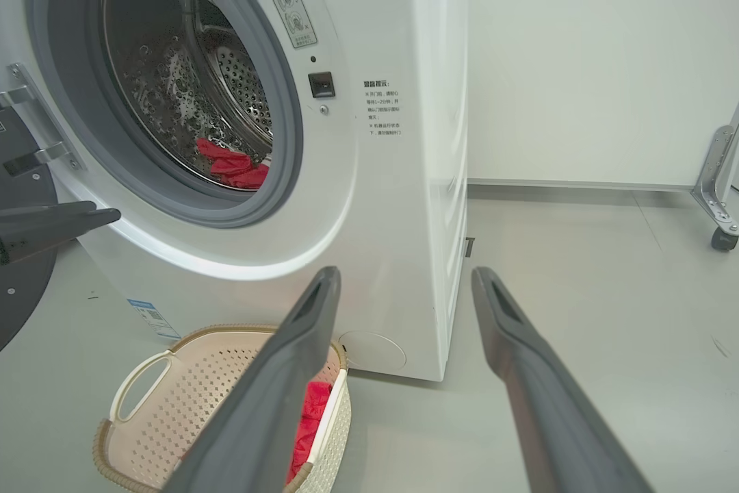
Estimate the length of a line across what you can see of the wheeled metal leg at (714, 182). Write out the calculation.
Actual size ~ 24.1 cm
Edge pixels: (711, 144), (721, 250)
Apparent size = sqrt((721 - 711)**2 + (250 - 144)**2) = 106 px
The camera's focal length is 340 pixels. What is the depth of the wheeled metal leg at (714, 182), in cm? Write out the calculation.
Distance from the camera = focal length * actual size / apparent size = 340 * 24.1 / 106 = 77.3 cm
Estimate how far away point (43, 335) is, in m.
0.75
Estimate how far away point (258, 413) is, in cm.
6.3
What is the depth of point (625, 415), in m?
0.48
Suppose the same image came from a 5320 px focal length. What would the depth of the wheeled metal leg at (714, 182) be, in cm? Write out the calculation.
Distance from the camera = focal length * actual size / apparent size = 5320 * 24.1 / 106 = 1209.5 cm
